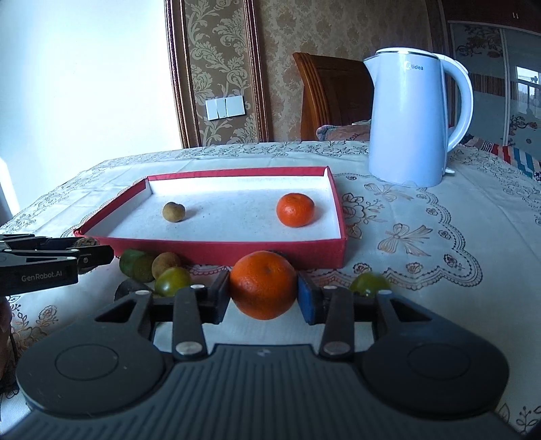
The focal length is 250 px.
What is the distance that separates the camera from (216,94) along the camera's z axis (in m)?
0.978

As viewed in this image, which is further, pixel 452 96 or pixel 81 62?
pixel 452 96

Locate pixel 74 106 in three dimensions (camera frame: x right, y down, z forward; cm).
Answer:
(-78.8, -44.8, 76.3)

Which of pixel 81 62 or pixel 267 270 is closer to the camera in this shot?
pixel 267 270

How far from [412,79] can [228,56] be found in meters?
0.878

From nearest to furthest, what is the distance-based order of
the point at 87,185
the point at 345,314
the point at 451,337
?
the point at 451,337, the point at 345,314, the point at 87,185

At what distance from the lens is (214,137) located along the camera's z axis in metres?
1.048

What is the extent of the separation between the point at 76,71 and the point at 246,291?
115.0 centimetres

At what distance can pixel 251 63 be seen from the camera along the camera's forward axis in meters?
0.996

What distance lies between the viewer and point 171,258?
0.734 feet

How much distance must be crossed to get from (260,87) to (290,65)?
25.8 cm

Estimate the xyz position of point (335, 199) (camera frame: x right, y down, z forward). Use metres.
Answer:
(0.084, -0.017, 0.282)

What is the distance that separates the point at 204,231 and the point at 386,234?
214mm

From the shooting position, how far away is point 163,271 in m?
0.213

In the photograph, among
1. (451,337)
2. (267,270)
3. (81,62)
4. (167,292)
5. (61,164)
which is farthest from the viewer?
(61,164)

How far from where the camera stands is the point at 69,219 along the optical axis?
1.246 feet

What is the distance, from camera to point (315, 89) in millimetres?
1136

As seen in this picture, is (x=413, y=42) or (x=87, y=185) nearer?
(x=87, y=185)

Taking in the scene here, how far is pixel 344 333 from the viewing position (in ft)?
0.205

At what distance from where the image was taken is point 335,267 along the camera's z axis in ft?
0.725

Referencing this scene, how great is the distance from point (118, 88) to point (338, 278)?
105.7 centimetres

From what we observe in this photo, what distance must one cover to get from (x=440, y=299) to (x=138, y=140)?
109.1 cm

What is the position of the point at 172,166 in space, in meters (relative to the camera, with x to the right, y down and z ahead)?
(-0.219, -0.116, 0.579)
